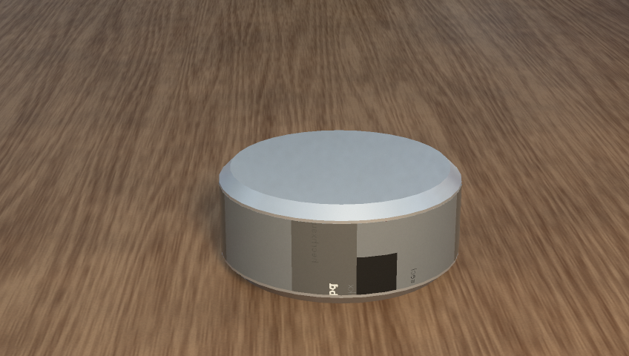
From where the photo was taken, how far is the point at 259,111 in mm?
570

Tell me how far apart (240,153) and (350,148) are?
0.040 metres

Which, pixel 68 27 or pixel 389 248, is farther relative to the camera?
pixel 68 27

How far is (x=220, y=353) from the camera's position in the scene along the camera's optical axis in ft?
1.101

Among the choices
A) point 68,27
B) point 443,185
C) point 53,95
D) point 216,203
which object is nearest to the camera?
point 443,185

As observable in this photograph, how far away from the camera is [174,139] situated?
0.527 metres

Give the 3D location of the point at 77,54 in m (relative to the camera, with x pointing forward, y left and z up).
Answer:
(0.684, 0.146, 0.076)

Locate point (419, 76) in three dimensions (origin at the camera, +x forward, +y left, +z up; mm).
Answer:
(633, -60, 57)

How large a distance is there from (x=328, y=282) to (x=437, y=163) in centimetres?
6.3

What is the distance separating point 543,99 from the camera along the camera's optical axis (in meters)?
0.588

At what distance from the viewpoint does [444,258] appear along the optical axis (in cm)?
37.6

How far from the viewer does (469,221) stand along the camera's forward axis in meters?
0.432

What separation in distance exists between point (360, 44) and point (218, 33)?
0.097 metres

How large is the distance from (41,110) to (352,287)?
0.889 feet

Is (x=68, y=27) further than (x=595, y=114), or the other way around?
(x=68, y=27)

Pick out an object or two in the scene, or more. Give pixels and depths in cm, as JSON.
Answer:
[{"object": "can", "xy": [340, 215], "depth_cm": 35.3}]

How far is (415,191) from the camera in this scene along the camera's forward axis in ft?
1.196

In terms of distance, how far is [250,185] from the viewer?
1.217 ft
